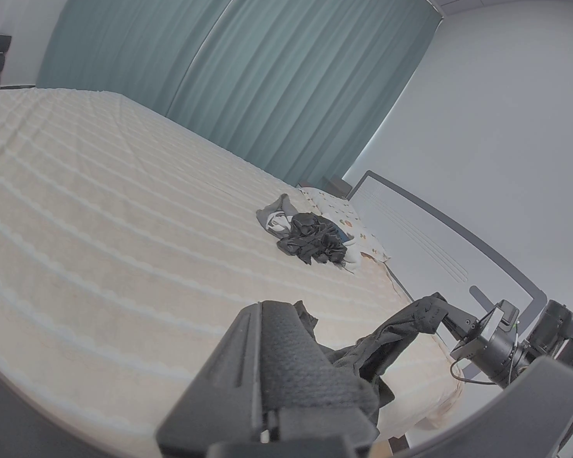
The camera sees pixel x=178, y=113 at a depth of 1.3 m.
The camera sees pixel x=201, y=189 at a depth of 0.6 m.
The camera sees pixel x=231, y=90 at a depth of 1.3 m.
